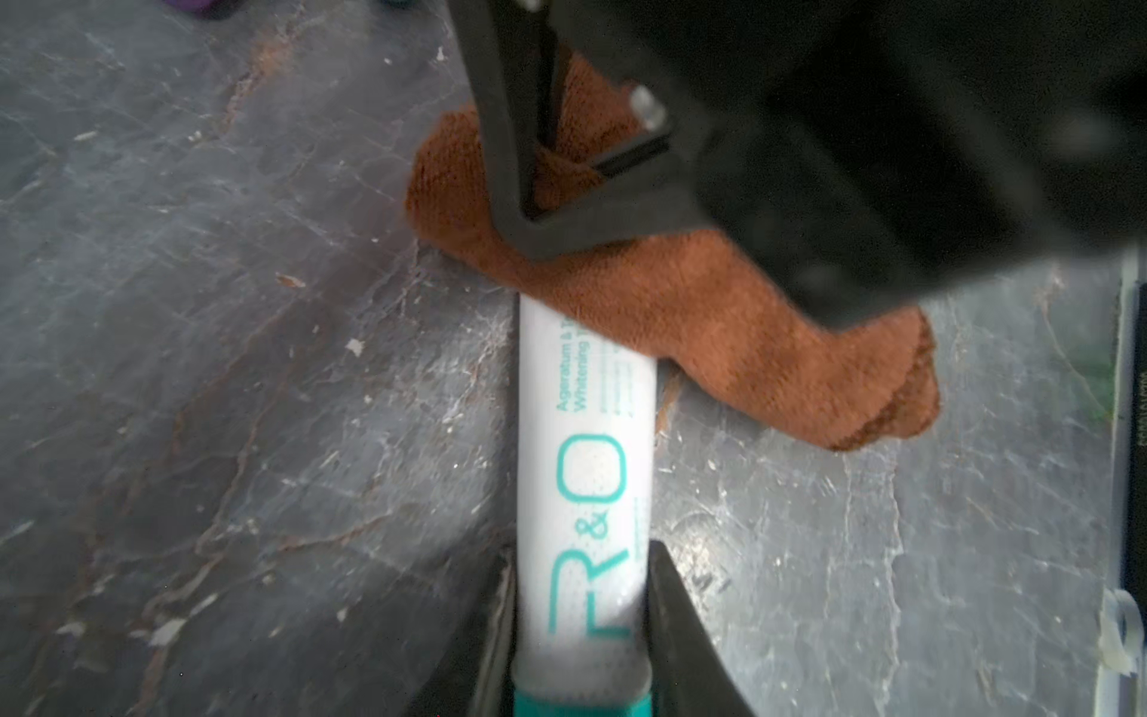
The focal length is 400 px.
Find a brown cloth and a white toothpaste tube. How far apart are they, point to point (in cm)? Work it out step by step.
Brown cloth: pixel (671, 294), depth: about 9.8 cm
White toothpaste tube: pixel (587, 386), depth: about 9.5 cm
Difference across the image: about 2.9 cm
Depth difference = 9.8 - 9.5 = 0.3 cm
Total distance = sqrt(difference across the image^2 + depth difference^2) = sqrt(2.9^2 + 0.3^2) = 2.9 cm
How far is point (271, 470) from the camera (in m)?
0.09
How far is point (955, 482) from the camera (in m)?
0.14
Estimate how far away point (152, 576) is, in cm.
8.1
